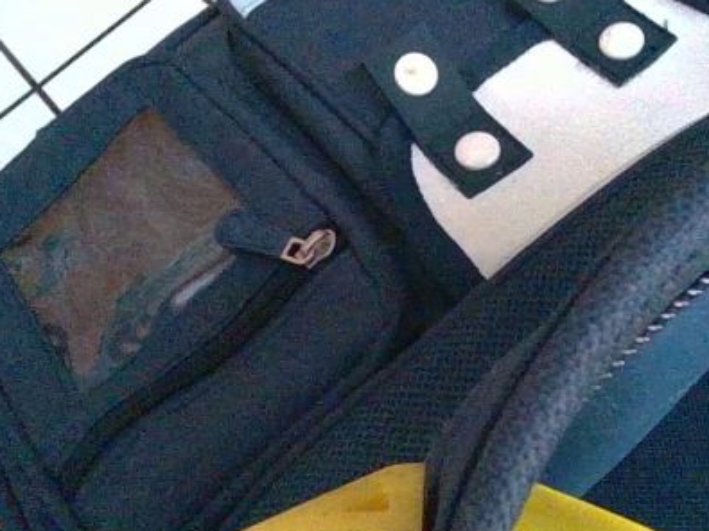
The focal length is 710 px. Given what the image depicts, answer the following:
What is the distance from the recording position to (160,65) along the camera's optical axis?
28.0 cm

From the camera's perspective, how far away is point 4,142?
38.8 centimetres

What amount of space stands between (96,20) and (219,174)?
0.700 ft

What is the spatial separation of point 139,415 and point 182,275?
0.152 ft

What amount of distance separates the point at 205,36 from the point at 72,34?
164mm

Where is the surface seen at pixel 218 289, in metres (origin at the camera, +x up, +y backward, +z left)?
(-0.008, -0.235, 0.044)

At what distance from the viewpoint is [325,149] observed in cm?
24.0

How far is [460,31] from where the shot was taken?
0.238 meters

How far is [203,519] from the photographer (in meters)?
0.208

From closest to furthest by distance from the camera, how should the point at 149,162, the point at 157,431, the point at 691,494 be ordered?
the point at 691,494, the point at 157,431, the point at 149,162

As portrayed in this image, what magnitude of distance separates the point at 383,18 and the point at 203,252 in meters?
0.102

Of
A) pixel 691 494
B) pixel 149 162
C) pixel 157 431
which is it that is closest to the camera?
pixel 691 494

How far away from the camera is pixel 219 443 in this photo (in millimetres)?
218

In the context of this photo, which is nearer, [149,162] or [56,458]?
[56,458]

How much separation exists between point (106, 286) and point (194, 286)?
3.7cm

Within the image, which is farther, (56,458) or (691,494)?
(56,458)

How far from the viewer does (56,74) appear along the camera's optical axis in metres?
0.399

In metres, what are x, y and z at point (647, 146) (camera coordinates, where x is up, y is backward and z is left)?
(0.035, -0.200, -0.086)

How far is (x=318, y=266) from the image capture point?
0.759 feet

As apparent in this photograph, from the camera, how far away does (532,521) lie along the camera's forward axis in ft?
0.244

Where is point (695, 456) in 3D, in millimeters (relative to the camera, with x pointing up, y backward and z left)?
(-51, -182, -90)

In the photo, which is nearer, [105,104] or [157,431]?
[157,431]

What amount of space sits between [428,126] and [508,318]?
0.242 ft
